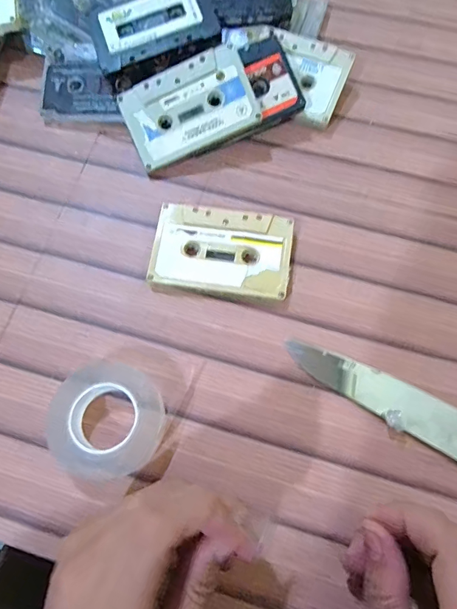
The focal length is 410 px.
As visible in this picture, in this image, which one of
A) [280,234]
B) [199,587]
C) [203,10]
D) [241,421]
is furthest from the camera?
[203,10]

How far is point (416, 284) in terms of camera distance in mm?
296

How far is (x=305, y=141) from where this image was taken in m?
0.340

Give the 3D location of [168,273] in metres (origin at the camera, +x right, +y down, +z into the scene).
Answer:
(-0.043, -0.022, 0.294)

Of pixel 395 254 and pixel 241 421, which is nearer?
pixel 241 421

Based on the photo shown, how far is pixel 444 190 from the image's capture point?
319 mm

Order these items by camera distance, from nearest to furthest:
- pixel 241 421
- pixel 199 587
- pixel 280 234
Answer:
pixel 199 587
pixel 241 421
pixel 280 234

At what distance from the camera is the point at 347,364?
0.907 ft

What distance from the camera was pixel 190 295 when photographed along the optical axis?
0.967ft

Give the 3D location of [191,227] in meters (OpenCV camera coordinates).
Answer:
(-0.027, -0.057, 0.302)

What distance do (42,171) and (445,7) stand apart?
1.339ft

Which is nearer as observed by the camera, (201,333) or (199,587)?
(199,587)

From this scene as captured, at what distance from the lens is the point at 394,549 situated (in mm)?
192

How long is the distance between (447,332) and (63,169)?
0.320 metres

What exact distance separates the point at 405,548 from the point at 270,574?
3.23 inches

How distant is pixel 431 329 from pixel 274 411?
0.125 metres

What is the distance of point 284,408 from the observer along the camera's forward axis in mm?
269

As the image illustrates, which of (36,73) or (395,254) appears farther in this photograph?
(36,73)

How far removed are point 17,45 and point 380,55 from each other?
0.329 meters

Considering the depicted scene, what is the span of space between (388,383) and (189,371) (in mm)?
133

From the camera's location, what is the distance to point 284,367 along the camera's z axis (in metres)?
0.278

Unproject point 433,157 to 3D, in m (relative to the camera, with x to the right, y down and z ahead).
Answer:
(0.166, -0.119, 0.332)

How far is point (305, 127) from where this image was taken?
343mm
